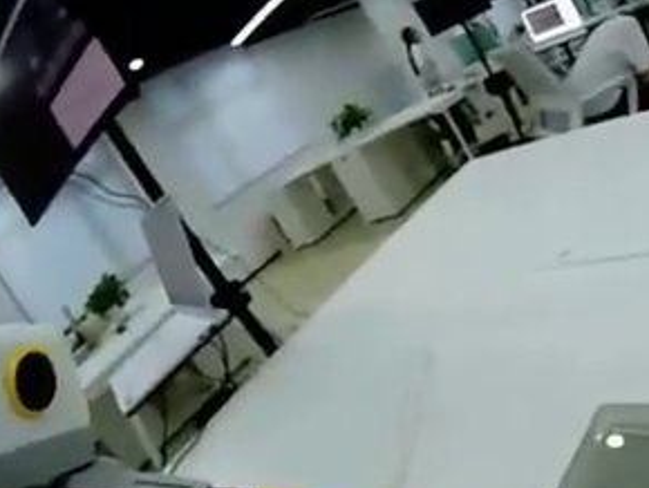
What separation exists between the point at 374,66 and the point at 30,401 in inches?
259.15

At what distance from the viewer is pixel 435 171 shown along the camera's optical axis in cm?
429.3

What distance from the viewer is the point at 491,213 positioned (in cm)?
83.5

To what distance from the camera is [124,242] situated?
4.796m

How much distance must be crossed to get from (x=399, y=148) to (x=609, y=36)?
2.497 meters

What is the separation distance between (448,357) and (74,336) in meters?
3.402

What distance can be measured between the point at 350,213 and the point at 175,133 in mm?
2211

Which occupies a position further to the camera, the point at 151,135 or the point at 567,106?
the point at 151,135

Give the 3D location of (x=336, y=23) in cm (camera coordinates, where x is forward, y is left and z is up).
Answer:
(627.5, -10.6, 317.2)

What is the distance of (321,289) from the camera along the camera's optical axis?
3.541 m

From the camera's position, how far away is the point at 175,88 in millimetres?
5251

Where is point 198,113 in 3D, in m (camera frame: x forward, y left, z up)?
(5.332, 1.499, 1.569)

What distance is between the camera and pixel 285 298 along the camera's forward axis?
12.793ft

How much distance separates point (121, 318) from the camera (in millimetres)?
2954

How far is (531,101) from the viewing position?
1.973m

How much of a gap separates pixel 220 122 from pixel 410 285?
5.105 m

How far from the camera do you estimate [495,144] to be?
3.865 m

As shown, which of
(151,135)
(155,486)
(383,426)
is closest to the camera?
(155,486)

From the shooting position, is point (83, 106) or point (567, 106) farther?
point (567, 106)

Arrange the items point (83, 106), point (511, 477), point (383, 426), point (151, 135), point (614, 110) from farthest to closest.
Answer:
point (151, 135)
point (614, 110)
point (83, 106)
point (383, 426)
point (511, 477)

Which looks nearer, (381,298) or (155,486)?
(155,486)

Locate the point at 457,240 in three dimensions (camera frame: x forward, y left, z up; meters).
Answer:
(0.809, -0.232, 0.009)

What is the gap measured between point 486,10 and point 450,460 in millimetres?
3641
